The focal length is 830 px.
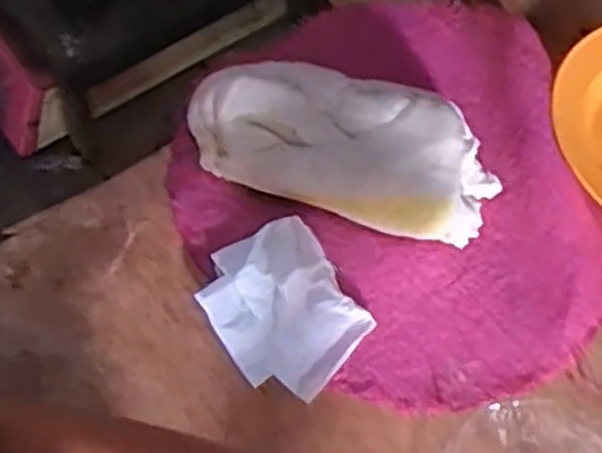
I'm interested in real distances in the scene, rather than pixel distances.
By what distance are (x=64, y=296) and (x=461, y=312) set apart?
0.928ft

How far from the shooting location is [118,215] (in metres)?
0.616

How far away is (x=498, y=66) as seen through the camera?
688 mm

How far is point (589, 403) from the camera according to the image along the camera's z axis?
1.871 ft

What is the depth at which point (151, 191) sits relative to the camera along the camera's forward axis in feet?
2.062

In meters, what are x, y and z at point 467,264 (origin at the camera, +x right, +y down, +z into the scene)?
(0.123, 0.029, 0.621)

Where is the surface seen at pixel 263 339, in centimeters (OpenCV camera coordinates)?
(-2.5, 7.7, 56.5)

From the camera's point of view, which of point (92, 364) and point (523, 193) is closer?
point (92, 364)

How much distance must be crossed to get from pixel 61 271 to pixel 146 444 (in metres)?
0.241

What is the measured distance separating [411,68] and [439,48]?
0.095 ft

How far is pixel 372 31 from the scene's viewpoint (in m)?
0.730

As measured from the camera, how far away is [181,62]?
0.926 m

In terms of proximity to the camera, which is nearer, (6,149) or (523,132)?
(523,132)

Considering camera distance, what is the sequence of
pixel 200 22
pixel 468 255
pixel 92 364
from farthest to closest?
pixel 200 22
pixel 468 255
pixel 92 364

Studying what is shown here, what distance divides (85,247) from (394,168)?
22.8cm

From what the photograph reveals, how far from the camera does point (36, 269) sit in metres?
0.590

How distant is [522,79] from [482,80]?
0.113ft

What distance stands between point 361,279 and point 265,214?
0.084 m

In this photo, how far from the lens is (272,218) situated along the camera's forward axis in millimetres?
597

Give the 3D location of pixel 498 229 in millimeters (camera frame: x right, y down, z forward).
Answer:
(150, 3, 639)

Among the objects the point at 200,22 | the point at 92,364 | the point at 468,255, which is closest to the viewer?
the point at 92,364

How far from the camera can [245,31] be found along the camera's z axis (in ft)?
3.144
